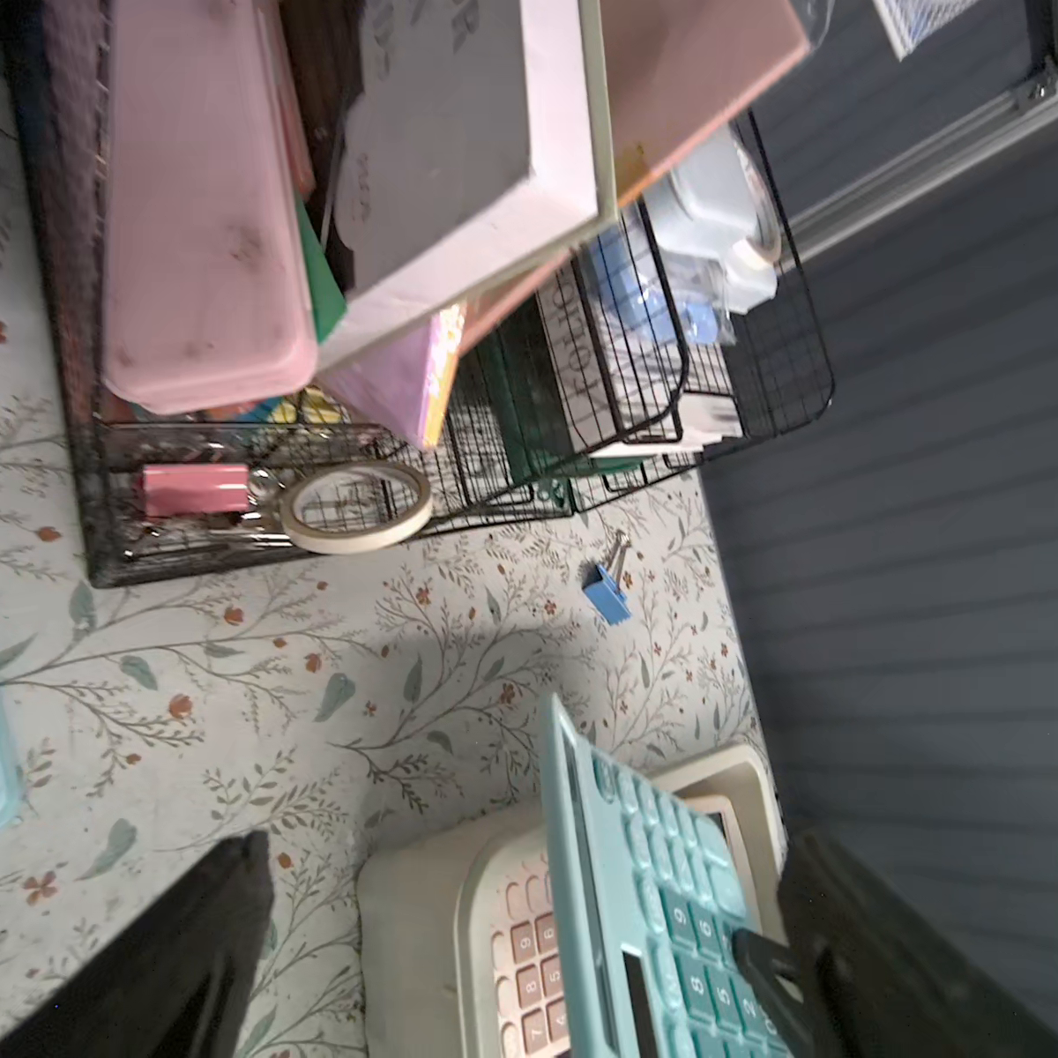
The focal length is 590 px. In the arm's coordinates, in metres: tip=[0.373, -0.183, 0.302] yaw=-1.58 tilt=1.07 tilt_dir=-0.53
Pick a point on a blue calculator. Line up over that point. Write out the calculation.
Blue calculator: at (651, 905)
Going straight down, the gripper lands at: (126, 816)
Gap right in the picture ≈ 0.126 m
Gap up in the picture ≈ -0.025 m
Picture right, in the arm's axes = (cos(yaw), sin(yaw)) = (cos(-1.58), sin(-1.58)) = (-0.009, -1.000)
Picture up, in the arm's axes = (-sin(yaw), cos(yaw)) = (1.000, -0.009)
Move = gap right * picture right + gap up * picture up = 0.126 * (-0.009, -1.000) + (-0.025) * (1.000, -0.009) = (-0.026, -0.126) m
New position = tip + move = (0.373, -0.183) + (-0.026, -0.126) = (0.347, -0.309) m
Length of the move = sqrt((-0.026)^2 + (-0.126)^2) = 0.129 m
Already lined up (within 0.02 m)? 0.129 >= 0.02, so no
